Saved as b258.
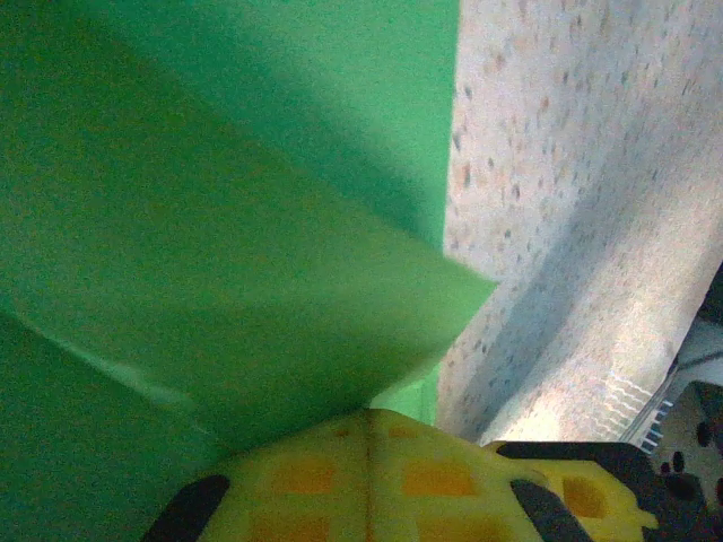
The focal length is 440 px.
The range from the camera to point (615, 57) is eleven centimetres.
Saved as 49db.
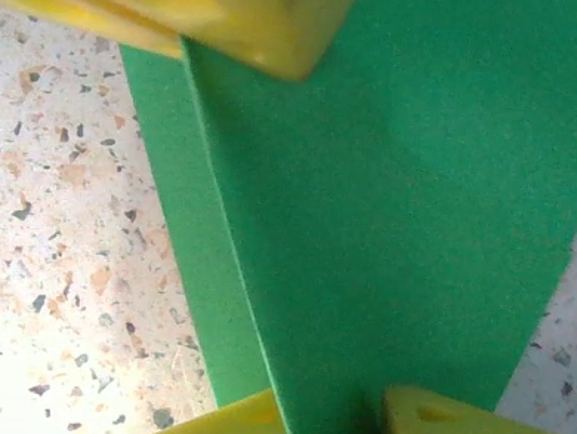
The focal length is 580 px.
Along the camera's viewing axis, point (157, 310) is eleven centimetres out.
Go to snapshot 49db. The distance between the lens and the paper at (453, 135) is ten centimetres.
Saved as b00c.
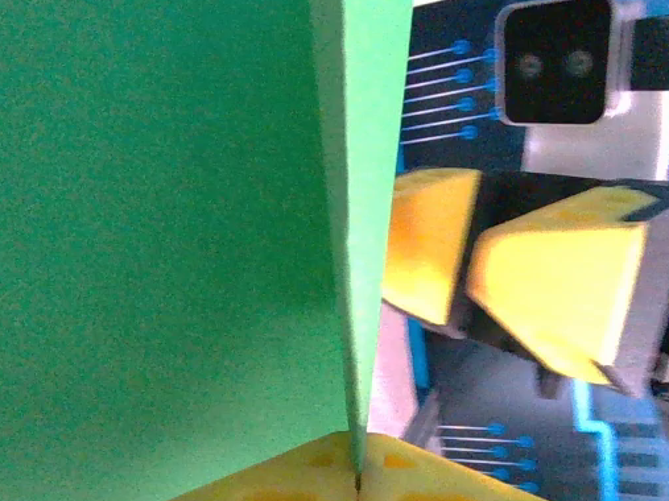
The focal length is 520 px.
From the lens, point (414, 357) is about sixty-nine centimetres away.
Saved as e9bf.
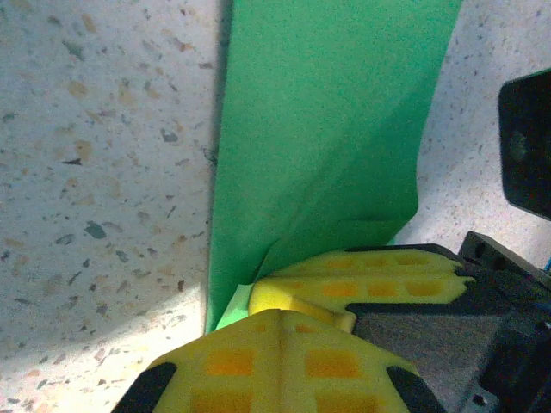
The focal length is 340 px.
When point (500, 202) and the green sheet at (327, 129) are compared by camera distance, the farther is point (500, 202).
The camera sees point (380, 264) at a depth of eleven centimetres.
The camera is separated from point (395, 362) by six centimetres.
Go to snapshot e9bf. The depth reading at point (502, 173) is twelve centimetres.
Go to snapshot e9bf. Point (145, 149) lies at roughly seven centimetres from the camera.
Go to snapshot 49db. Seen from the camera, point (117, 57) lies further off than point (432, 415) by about three centimetres.
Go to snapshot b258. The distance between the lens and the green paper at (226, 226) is five centimetres.
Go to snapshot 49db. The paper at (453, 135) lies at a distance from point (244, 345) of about five centimetres.
